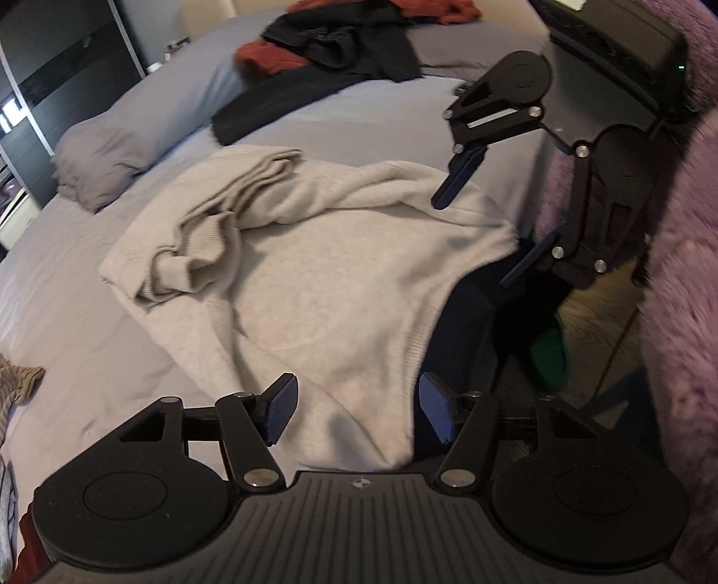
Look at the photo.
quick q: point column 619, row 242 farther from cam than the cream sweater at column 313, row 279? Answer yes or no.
no
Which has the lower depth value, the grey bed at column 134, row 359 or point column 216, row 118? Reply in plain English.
the grey bed at column 134, row 359
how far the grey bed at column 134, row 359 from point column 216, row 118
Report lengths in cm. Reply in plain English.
My estimate is 64.9 centimetres.
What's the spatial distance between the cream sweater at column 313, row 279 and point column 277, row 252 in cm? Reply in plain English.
roughly 5.7 centimetres
